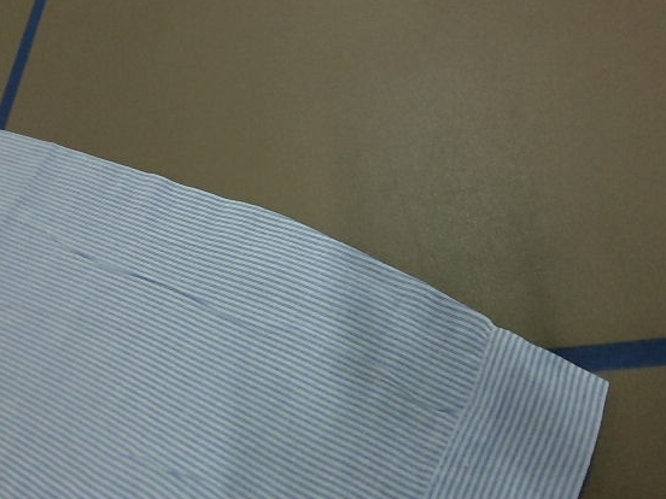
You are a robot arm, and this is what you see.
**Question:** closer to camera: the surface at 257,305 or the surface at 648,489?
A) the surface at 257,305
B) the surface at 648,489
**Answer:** B)

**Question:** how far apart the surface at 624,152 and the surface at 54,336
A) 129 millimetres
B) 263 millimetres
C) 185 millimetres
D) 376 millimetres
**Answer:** B)

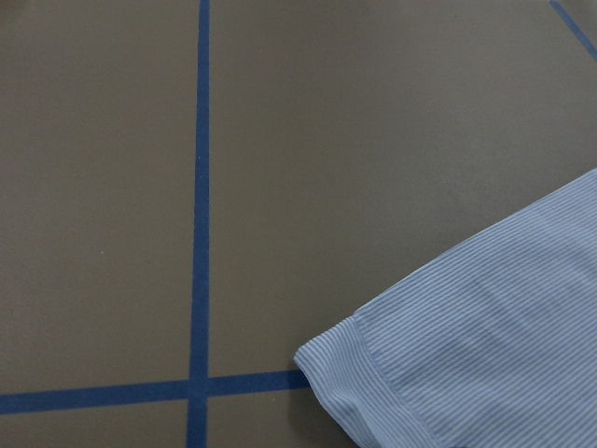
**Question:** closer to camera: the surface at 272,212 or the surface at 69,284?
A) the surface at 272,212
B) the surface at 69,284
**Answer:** B)

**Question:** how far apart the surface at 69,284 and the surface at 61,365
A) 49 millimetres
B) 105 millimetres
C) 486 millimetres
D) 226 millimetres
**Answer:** A)

